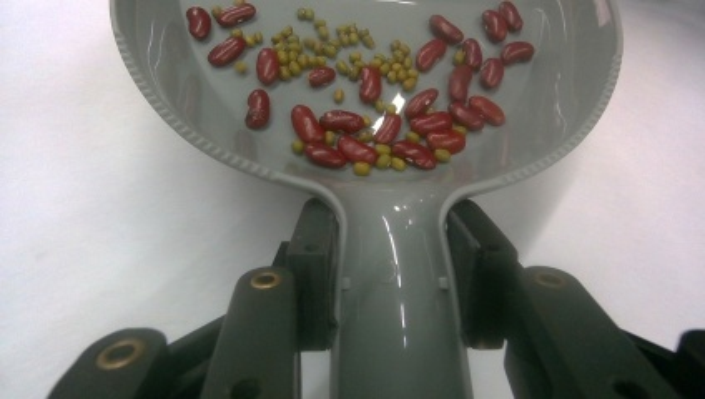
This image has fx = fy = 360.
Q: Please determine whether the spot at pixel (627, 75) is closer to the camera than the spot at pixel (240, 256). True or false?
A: False.
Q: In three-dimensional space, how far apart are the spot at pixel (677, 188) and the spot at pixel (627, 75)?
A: Straight line: 90 mm.
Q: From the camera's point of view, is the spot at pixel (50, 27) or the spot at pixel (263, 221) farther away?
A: I think the spot at pixel (50, 27).
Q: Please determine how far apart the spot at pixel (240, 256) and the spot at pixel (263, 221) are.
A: I get 19 mm.
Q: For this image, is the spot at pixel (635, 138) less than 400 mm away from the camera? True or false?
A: True.
